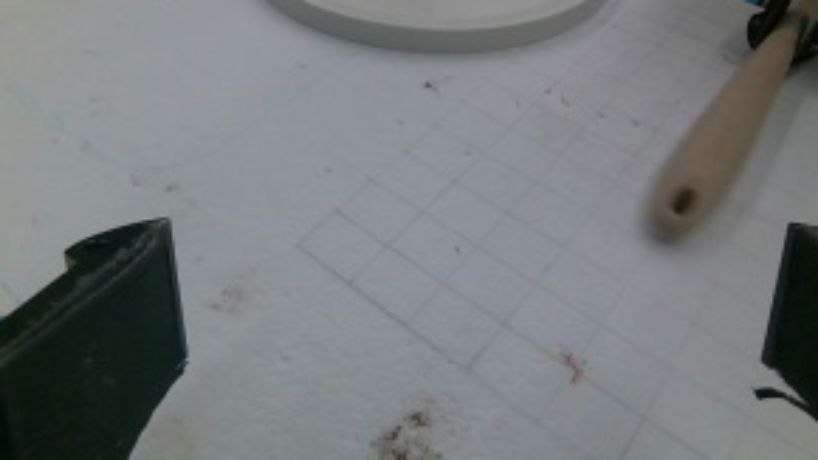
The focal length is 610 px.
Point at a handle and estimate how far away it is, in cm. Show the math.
Pixel: (709, 159)
Endpoints: (706, 107), (752, 140)
Apparent size = sqrt((752 - 706)^2 + (140 - 107)^2) = 57 px
Actual size: about 2.2 cm
Depth = focal length * actual size / apparent size = 610 * 2.2 / 57 = 23.5 cm
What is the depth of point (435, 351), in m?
0.185
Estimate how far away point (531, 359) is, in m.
0.184
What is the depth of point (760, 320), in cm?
19.7
